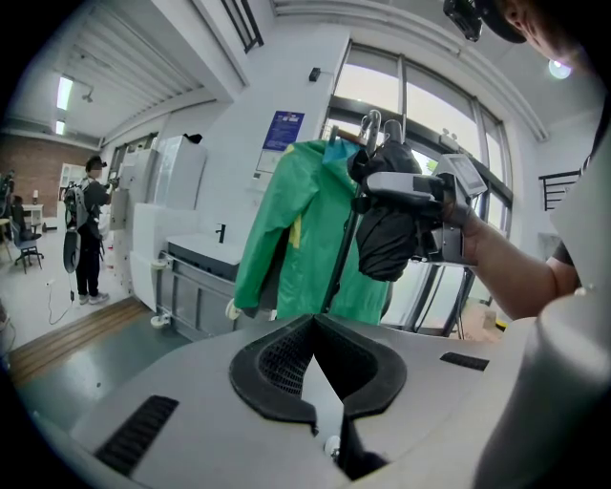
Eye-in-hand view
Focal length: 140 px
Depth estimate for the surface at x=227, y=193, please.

50.2 in.

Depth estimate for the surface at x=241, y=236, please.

50.9 in.

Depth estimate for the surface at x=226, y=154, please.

48.4 in.

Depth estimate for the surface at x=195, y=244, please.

42.0 in.

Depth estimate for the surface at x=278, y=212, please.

14.7 in.

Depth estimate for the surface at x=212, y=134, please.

47.6 in.

